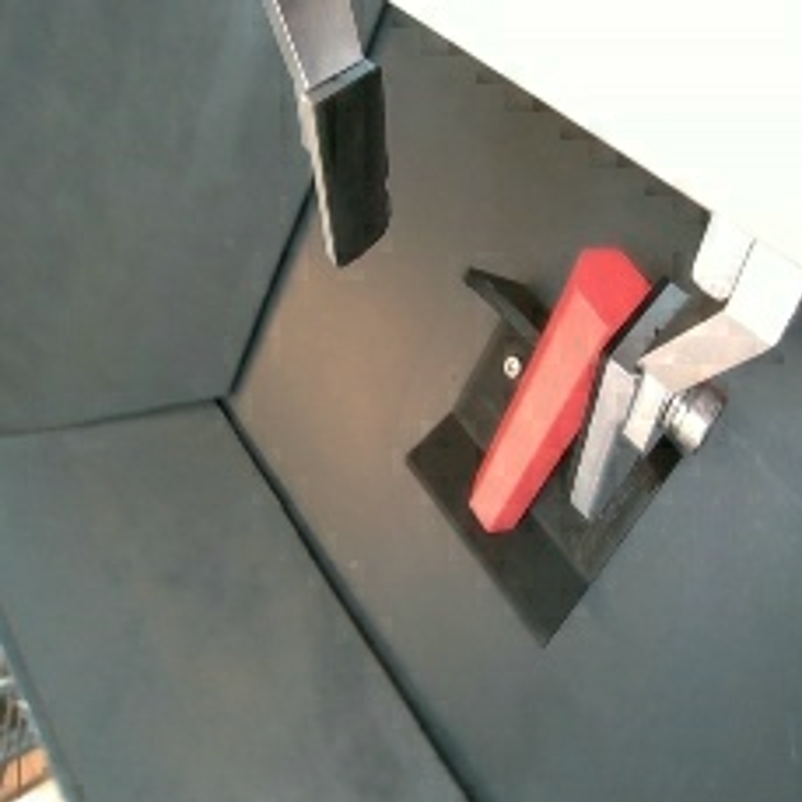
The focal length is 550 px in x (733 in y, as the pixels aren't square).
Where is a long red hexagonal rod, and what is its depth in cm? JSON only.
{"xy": [604, 292], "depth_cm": 20.4}
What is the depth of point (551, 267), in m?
0.326
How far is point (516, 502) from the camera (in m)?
0.301
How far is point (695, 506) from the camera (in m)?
0.297
